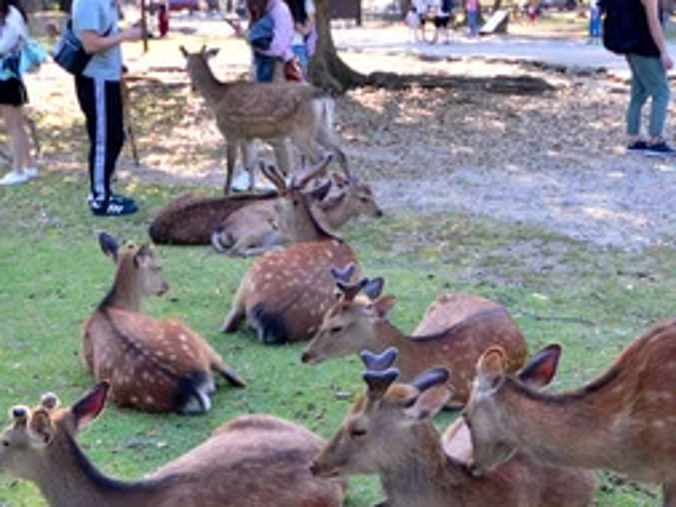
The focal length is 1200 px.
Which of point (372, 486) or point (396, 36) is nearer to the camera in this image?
point (372, 486)

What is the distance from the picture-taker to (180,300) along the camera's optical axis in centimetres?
760

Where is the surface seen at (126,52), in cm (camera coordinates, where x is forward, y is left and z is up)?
(3142, 541, 513)

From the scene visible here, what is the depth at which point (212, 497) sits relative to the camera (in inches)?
163

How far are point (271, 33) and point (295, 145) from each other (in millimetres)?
1341

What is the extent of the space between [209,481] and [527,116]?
39.0 feet

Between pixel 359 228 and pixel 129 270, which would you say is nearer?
pixel 129 270

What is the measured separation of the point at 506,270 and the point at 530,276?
0.74ft

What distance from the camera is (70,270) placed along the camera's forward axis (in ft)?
26.9

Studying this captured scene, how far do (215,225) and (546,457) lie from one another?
5485 mm

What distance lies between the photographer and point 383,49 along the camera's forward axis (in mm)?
30634

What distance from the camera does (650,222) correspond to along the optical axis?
362 inches

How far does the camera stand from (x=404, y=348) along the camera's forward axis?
549 centimetres

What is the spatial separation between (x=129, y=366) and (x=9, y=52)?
20.1 ft

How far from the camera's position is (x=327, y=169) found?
410 inches

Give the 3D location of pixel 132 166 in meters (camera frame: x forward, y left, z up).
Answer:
(12.29, 2.08, 0.87)

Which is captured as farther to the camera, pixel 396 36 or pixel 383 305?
pixel 396 36

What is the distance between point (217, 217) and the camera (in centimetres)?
901

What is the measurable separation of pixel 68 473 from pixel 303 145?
23.3 feet

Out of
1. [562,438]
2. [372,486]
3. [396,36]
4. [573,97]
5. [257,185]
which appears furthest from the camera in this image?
[396,36]

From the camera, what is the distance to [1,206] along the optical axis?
1031 cm

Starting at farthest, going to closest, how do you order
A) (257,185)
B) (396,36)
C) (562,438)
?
(396,36)
(257,185)
(562,438)

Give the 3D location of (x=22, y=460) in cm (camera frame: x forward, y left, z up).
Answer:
(415, 110, -72)
